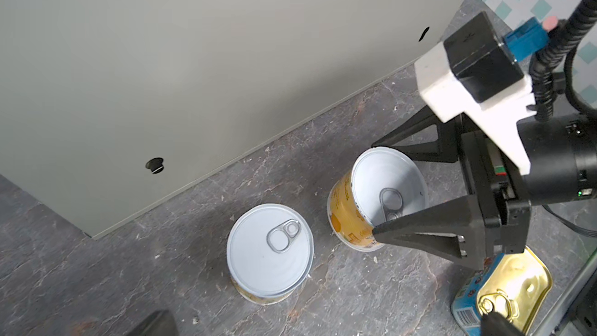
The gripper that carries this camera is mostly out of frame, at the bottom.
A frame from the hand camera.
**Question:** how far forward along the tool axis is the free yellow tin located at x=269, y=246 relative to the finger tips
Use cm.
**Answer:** About 14.4 centimetres.

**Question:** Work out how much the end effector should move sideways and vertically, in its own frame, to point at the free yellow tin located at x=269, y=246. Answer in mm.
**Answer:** It's 46 millimetres left and 98 millimetres down in the gripper's frame.

